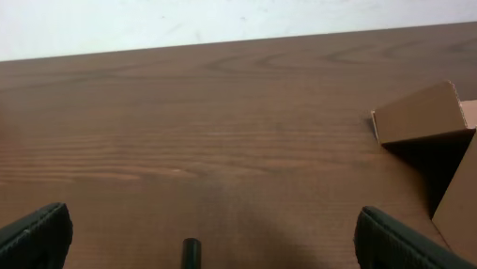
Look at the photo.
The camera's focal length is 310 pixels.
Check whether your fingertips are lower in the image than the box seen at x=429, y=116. yes
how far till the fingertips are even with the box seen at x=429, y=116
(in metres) approximately 0.146 metres
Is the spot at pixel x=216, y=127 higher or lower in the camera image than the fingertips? higher
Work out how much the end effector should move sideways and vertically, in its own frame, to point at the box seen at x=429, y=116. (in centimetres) right 17.6 centimetres / down 3.6 centimetres
